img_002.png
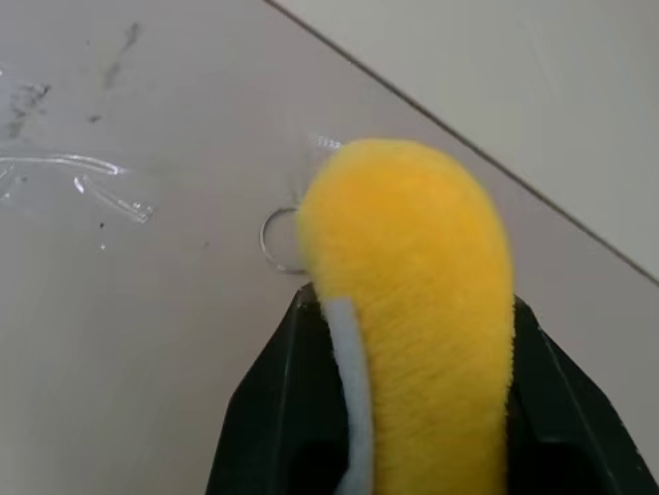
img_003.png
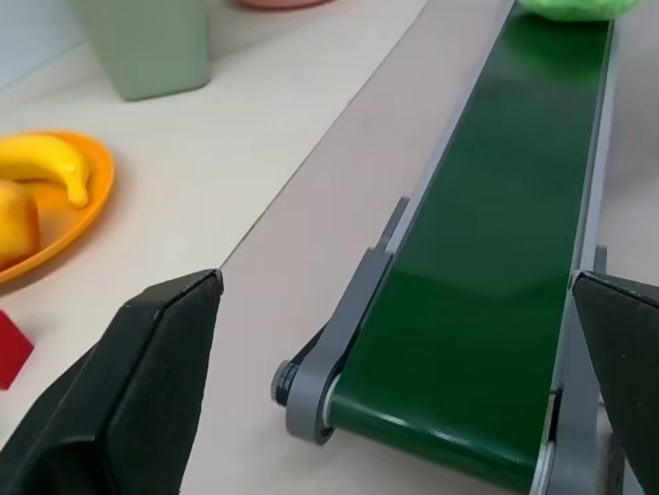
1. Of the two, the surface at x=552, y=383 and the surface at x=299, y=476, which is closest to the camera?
surface at x=552, y=383
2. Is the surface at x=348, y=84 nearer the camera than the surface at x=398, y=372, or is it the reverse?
surface at x=398, y=372
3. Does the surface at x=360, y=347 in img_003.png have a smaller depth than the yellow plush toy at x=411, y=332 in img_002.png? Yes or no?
no
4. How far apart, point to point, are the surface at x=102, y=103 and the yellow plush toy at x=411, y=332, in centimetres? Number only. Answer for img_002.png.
10.1
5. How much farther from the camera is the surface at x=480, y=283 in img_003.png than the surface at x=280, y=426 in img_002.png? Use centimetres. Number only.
17.7
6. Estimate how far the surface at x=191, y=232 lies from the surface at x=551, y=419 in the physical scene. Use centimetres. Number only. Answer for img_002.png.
8.9
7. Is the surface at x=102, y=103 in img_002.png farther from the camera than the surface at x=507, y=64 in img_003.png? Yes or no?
no
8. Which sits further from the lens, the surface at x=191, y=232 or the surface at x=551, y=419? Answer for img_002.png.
surface at x=191, y=232
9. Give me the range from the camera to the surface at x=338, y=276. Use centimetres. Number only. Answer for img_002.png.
7.4
